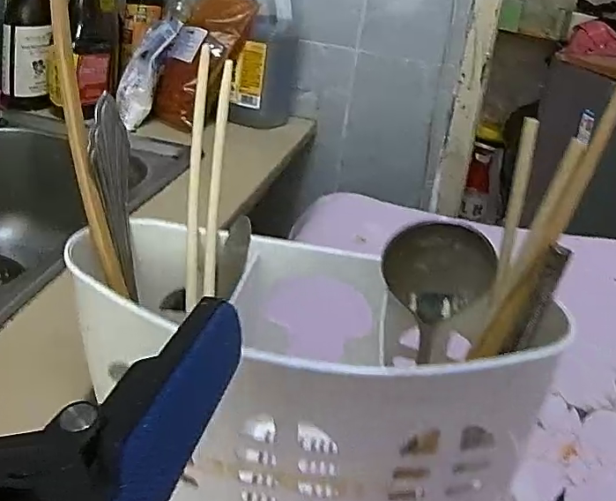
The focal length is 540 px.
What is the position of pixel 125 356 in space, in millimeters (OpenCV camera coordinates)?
(-66, 39, 184)

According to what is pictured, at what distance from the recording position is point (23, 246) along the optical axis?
0.664 m

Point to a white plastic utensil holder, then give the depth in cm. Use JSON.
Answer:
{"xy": [352, 439], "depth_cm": 17.1}

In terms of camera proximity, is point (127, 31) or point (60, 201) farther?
point (127, 31)

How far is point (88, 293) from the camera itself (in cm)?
18.2

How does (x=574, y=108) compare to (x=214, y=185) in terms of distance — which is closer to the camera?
(x=214, y=185)

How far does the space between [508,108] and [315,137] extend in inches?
55.52

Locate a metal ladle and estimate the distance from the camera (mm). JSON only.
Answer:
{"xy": [438, 268], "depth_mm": 196}

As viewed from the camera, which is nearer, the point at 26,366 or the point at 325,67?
the point at 26,366

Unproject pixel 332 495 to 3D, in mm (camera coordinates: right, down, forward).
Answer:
(4, 91, 187)

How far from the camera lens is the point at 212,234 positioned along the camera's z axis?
0.222m

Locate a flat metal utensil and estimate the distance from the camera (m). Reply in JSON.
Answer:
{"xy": [114, 175], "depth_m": 0.210}

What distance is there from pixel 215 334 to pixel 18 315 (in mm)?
290

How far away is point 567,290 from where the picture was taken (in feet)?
1.405

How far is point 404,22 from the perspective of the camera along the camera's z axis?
0.744 meters

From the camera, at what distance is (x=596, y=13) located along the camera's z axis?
166.9cm

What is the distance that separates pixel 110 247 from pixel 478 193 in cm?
171.8

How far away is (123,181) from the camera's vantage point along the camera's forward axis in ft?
0.702

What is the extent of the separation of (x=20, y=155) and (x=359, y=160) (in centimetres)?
52.1

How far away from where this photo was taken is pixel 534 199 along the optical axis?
4.948 ft
